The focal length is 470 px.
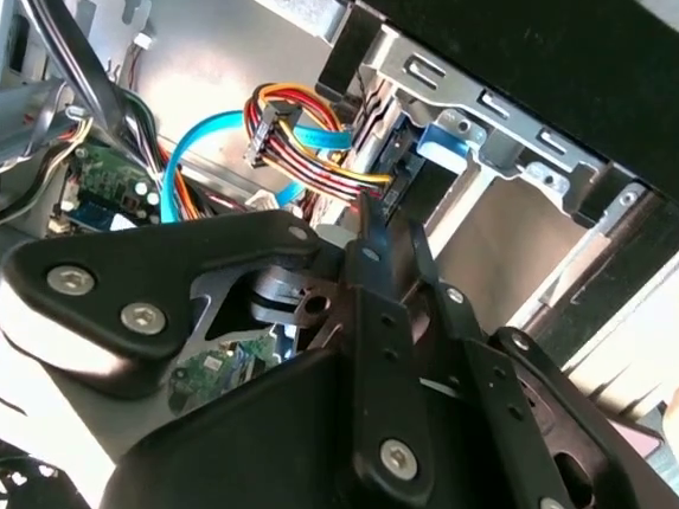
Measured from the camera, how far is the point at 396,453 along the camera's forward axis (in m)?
0.06

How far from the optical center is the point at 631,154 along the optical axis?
0.447 feet

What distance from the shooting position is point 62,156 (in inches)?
11.67

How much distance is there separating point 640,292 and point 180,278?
15.2cm

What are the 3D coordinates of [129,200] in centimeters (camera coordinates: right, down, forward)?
(-13.8, -3.6, 31.2)

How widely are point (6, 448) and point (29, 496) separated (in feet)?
0.14

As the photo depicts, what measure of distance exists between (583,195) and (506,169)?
2.6cm

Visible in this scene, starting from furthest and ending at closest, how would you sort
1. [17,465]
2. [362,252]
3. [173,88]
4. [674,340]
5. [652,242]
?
[674,340]
[17,465]
[173,88]
[652,242]
[362,252]

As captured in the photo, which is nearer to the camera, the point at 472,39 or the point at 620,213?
the point at 472,39

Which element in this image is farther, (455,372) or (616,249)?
(616,249)

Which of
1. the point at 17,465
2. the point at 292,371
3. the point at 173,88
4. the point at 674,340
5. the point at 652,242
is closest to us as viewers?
the point at 292,371

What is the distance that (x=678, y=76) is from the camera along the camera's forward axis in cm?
12.6

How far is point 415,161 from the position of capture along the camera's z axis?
16.2 cm

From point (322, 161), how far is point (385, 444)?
110 millimetres

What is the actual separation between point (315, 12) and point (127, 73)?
21.5 cm

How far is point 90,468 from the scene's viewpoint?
0.214 ft

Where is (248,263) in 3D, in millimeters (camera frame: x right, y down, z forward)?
(-19, 2, 97)

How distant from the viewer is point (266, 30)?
0.936 ft

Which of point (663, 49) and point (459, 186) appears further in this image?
point (459, 186)

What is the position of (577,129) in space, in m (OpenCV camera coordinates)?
(0.069, -0.036, 0.134)

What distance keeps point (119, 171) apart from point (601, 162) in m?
0.28

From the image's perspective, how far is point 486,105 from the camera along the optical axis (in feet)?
0.45

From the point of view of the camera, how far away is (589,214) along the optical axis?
0.15 m
